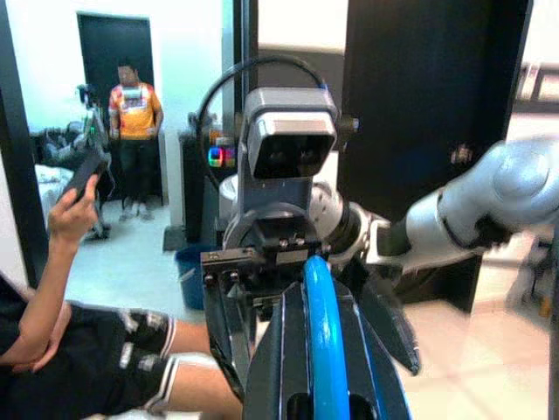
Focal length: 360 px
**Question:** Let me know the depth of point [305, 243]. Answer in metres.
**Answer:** About 0.198 m

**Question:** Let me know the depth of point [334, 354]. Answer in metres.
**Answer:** About 0.069 m

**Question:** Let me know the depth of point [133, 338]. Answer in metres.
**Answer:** About 0.912 m

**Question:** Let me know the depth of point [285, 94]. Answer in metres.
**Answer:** About 0.194 m

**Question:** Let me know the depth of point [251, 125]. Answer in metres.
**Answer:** About 0.191 m

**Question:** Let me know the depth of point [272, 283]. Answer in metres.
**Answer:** About 0.194 m

